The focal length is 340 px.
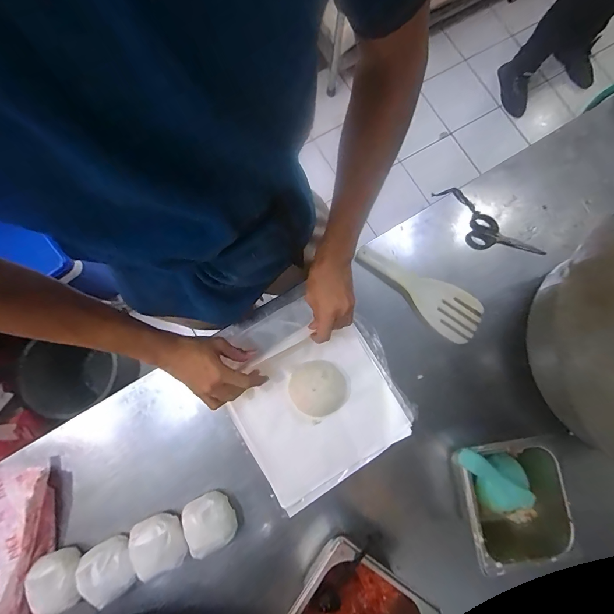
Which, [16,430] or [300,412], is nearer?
[300,412]

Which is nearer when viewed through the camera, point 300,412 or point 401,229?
point 300,412

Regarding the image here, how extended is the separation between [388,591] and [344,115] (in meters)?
0.705

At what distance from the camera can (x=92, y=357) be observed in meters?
1.381

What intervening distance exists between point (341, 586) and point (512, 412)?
432mm

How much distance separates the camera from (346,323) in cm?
54.8

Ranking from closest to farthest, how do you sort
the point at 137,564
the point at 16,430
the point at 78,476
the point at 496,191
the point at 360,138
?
the point at 360,138 → the point at 137,564 → the point at 78,476 → the point at 496,191 → the point at 16,430

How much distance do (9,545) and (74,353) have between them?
0.953 metres

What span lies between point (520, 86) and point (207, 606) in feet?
7.726

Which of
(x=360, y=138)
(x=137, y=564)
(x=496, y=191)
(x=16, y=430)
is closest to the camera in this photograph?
(x=360, y=138)

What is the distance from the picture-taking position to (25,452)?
0.557 m

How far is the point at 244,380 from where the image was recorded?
492 mm

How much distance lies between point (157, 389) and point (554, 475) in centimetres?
69.1

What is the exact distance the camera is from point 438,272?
0.679m

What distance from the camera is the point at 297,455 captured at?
0.571 metres

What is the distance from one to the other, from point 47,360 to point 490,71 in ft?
8.238

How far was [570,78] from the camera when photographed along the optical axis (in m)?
1.717

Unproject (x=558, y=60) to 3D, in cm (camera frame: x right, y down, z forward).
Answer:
(128.7, -126.0, 173.9)

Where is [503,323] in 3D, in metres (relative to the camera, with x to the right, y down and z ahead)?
(0.386, 0.032, 0.669)

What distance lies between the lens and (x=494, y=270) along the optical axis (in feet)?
2.195

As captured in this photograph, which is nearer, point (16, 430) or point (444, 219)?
point (444, 219)

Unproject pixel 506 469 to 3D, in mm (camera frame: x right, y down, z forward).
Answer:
(313, 255, 533)

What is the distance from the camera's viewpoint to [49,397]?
118.9cm
